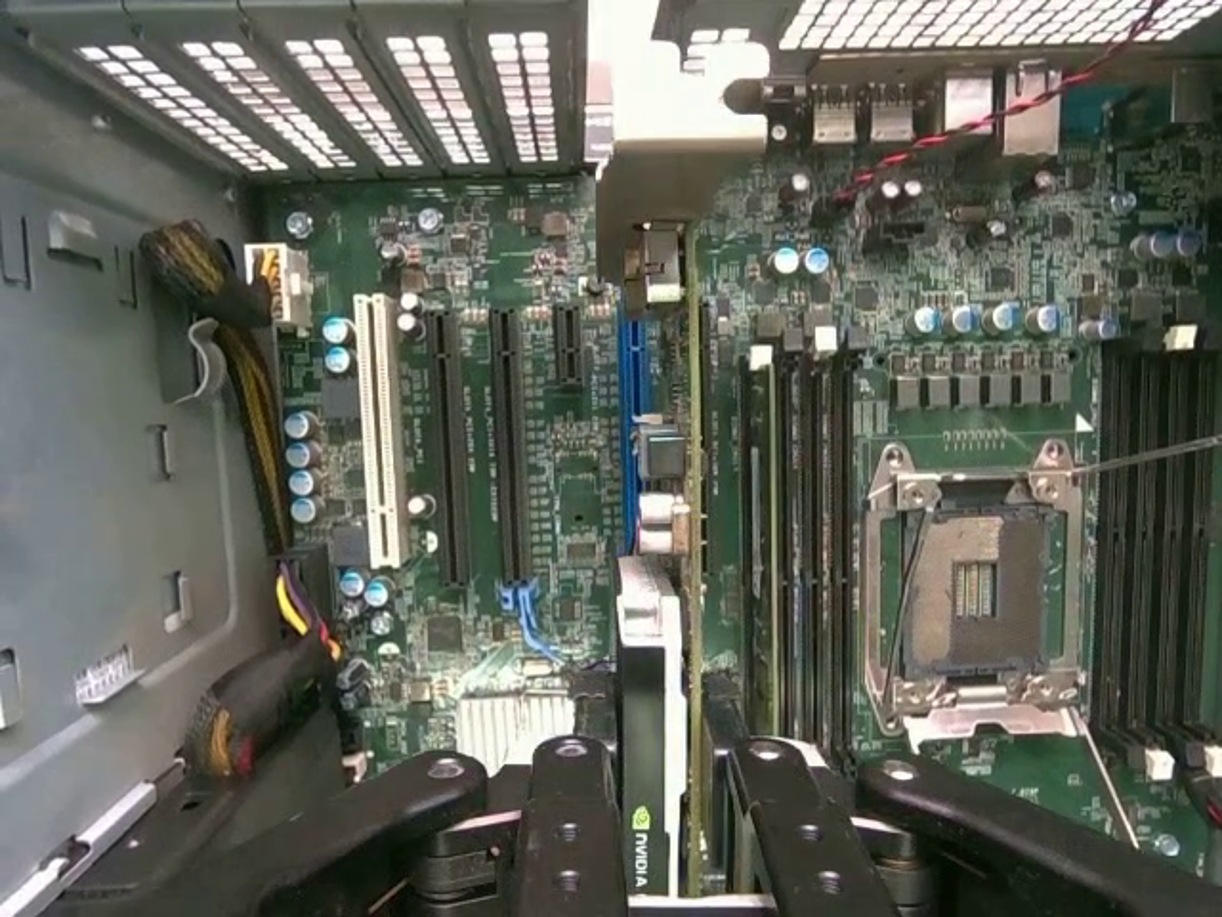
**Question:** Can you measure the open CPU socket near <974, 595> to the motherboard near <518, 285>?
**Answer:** Approx. 19 centimeters.

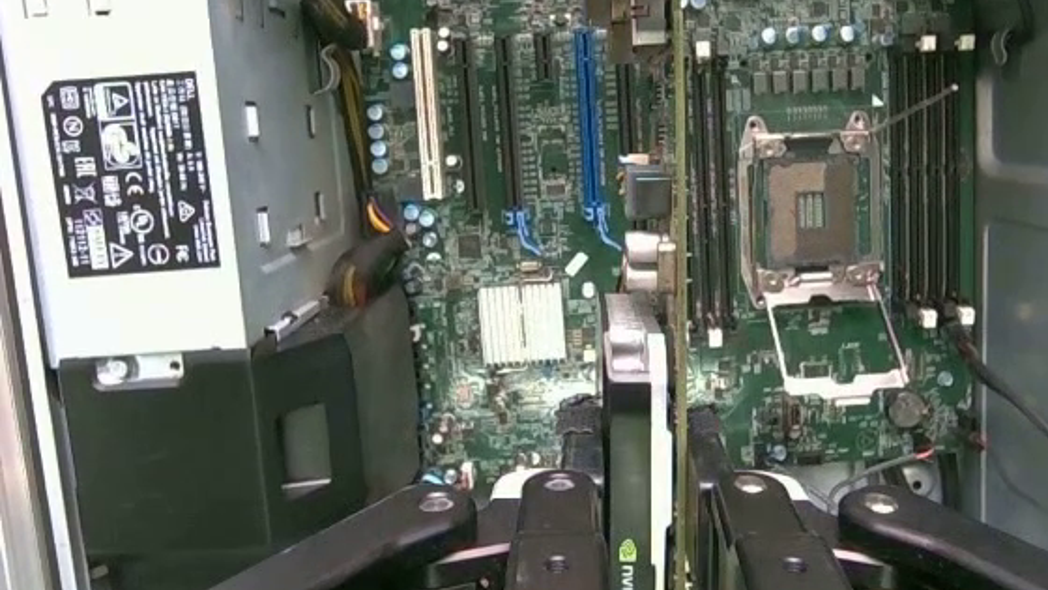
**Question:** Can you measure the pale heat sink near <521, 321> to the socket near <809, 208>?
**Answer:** Approx. 16 centimeters.

